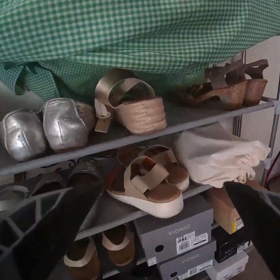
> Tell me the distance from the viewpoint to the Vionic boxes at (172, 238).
43.2 centimetres.
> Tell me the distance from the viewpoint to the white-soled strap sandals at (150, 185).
39.4 centimetres.
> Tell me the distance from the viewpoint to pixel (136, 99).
31.5 centimetres.
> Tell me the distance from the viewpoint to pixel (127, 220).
39.3 centimetres.
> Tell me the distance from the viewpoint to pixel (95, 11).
19.3 centimetres.
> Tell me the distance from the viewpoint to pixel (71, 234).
9.1 centimetres.
